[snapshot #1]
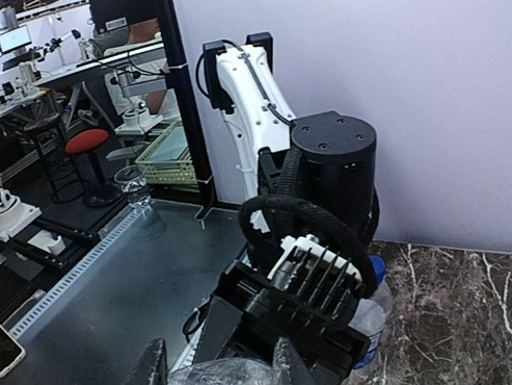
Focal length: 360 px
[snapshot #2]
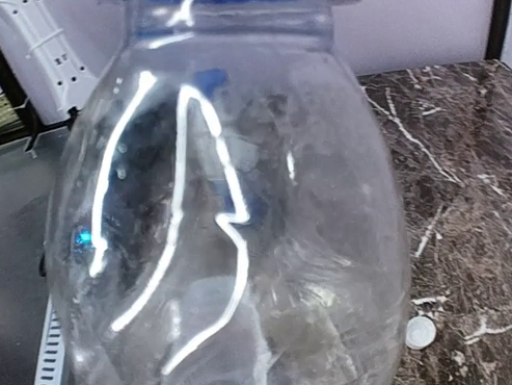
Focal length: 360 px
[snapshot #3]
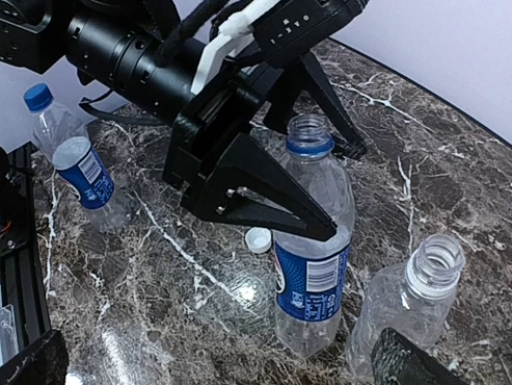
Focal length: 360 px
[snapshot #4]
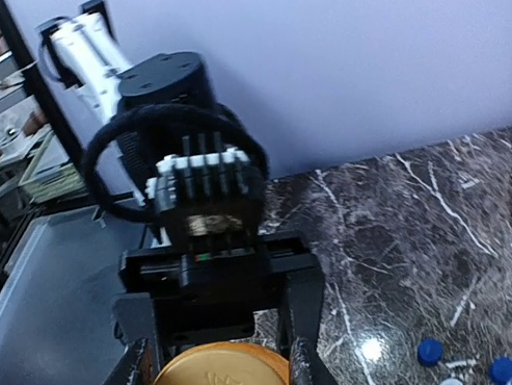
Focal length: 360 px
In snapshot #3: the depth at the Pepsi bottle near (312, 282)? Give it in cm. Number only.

24.8

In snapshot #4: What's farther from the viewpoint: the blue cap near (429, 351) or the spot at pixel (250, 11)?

spot at pixel (250, 11)

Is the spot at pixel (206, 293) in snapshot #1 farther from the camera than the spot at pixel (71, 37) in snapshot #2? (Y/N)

Y

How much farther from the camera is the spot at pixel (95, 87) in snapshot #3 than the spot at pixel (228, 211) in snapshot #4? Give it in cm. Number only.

56.4

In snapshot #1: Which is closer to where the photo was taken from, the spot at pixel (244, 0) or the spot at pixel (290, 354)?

spot at pixel (290, 354)

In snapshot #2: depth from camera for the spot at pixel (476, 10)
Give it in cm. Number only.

56.6

